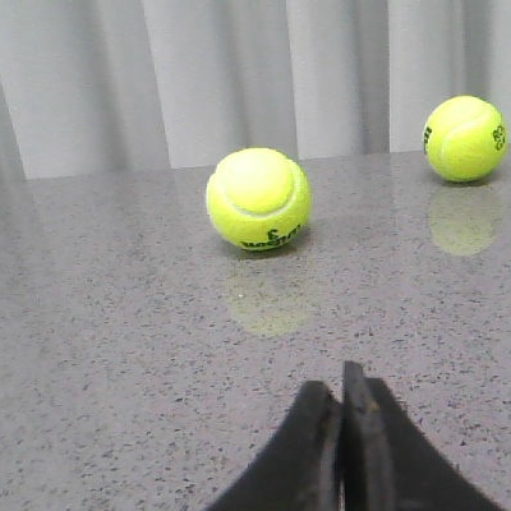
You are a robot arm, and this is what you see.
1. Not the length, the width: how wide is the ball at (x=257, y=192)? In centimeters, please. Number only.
6.6
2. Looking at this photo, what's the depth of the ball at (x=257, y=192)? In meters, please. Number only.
0.388
